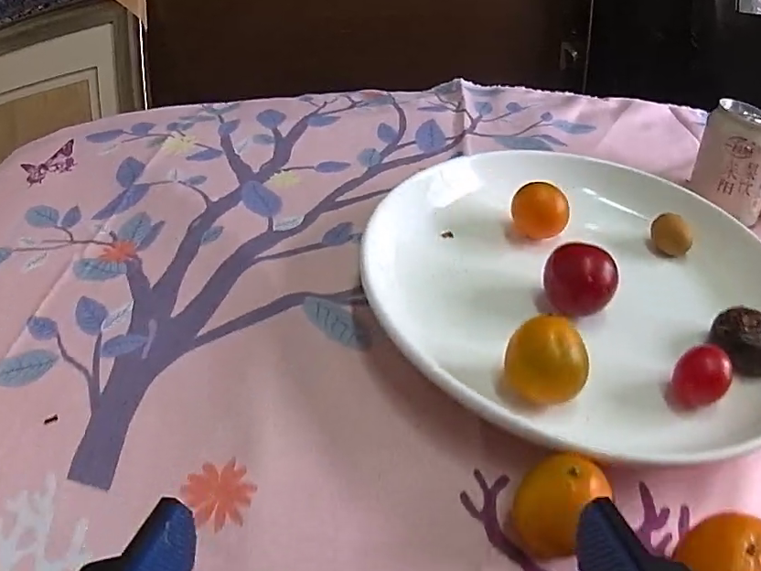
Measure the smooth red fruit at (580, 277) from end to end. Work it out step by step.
True size ≈ 3.7 cm
Edges: (580, 242), (580, 316)
Size in pixels = 316 - 242 = 74 px
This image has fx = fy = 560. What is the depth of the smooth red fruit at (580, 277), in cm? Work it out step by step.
Depth = focal length × true size / size in pixels = 560 × 3.7 / 74 = 28.0 cm
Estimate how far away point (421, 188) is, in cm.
33.1
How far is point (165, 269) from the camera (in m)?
0.325
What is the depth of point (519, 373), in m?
0.226
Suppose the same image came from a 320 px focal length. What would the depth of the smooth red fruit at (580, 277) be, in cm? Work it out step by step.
Depth = focal length × true size / size in pixels = 320 × 3.7 / 74 = 16.0 cm
